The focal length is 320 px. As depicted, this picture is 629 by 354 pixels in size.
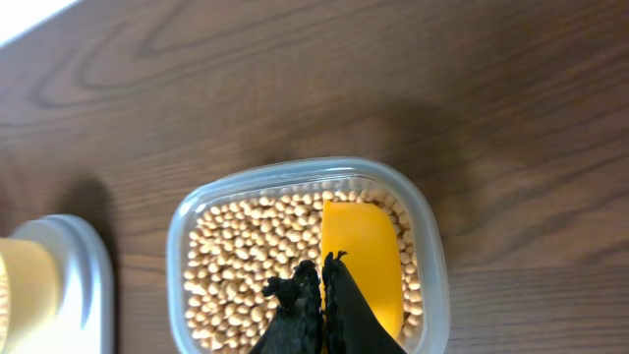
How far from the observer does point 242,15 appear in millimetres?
289

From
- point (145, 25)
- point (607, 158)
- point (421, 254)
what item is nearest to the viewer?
point (421, 254)

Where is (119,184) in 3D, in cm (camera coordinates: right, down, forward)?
(-20.2, 0.9, 33.3)

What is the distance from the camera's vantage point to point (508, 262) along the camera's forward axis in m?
0.19

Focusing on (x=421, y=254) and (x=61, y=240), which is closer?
(x=421, y=254)

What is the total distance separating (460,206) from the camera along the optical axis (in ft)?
0.67

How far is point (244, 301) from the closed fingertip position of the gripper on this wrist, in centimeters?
10.8

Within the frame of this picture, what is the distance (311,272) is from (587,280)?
177 millimetres

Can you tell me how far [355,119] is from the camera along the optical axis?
237 mm

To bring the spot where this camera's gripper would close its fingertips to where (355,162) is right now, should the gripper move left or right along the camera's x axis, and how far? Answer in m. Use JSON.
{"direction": "right", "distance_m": 0.022}

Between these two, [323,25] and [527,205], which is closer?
[527,205]

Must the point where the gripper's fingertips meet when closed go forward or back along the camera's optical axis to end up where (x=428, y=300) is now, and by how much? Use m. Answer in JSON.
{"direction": "forward", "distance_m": 0.048}

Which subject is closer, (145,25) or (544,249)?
(544,249)

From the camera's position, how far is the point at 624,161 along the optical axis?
0.569 ft

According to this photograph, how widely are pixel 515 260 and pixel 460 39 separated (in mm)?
145

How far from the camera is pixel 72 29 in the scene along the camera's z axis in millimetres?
395

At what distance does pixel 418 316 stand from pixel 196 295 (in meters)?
0.13

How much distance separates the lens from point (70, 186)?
0.37 meters

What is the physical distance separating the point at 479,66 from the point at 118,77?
356 millimetres

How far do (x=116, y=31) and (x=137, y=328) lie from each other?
0.32 metres

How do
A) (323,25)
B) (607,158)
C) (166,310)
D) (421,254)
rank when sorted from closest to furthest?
(421,254) < (607,158) < (323,25) < (166,310)

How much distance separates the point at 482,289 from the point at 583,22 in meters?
0.17

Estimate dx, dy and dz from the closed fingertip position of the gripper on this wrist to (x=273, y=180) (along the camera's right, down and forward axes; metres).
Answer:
(-0.021, -0.032, 0.087)

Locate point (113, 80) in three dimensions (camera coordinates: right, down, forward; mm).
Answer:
(-222, -106, 354)

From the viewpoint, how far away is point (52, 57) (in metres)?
0.41

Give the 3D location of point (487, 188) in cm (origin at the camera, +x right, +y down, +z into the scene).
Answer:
(11.0, 0.8, 19.8)

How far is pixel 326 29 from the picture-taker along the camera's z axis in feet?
0.83
